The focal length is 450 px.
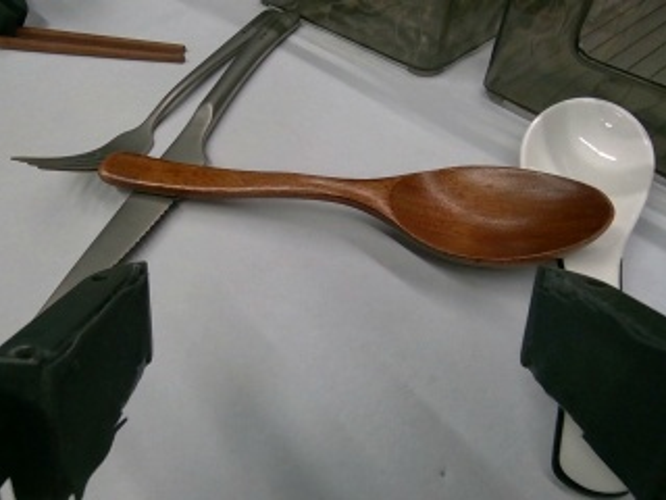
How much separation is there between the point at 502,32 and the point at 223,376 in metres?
0.176

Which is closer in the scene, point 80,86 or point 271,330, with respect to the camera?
point 271,330

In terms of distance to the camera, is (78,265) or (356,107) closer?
(78,265)

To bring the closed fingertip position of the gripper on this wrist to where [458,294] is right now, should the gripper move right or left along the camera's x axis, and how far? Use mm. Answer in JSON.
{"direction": "right", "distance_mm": 42}

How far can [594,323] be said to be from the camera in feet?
0.256

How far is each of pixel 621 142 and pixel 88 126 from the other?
23.3 centimetres

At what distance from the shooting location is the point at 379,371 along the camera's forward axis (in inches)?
5.30

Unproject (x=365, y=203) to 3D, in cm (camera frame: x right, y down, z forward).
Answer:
(1.1, -1.6, 15.7)

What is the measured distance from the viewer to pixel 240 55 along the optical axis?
247 millimetres

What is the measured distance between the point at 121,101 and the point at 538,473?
242 mm

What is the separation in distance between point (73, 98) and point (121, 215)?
0.371 feet

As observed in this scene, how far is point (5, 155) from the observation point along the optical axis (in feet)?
0.677

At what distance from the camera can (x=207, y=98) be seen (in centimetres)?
21.9

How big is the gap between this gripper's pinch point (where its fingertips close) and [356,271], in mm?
46

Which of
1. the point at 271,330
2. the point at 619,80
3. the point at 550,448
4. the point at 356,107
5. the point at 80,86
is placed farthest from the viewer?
the point at 80,86

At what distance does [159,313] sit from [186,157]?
0.077 meters

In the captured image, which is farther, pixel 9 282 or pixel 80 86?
pixel 80 86

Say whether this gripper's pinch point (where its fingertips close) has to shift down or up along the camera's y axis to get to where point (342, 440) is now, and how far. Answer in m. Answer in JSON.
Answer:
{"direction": "down", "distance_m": 0.045}

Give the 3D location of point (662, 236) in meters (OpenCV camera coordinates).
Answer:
(0.112, -0.005, 0.165)

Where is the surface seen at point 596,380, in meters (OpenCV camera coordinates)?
(0.043, 0.021, 0.078)

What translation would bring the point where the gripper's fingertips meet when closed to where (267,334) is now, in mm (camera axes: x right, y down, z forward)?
(-19, 20, 30)

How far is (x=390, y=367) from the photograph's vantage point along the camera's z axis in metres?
0.135

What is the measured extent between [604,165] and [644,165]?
0.45 inches

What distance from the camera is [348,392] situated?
13.1cm

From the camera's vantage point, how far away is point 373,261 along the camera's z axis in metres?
0.160

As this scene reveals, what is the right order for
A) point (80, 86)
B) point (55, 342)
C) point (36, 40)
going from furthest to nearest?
point (36, 40) > point (80, 86) > point (55, 342)

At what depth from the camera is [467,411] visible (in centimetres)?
12.7
